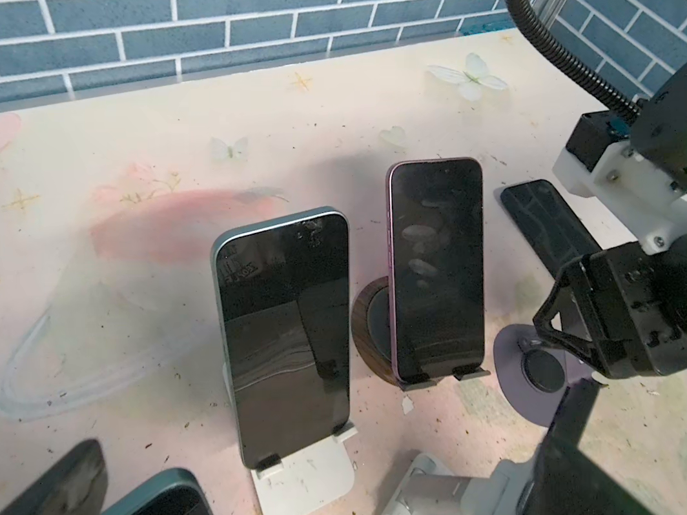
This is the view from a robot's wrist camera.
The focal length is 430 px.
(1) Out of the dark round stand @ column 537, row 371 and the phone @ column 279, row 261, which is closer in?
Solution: phone
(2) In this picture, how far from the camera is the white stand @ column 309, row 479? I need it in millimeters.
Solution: 290
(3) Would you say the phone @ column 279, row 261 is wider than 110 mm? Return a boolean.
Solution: false
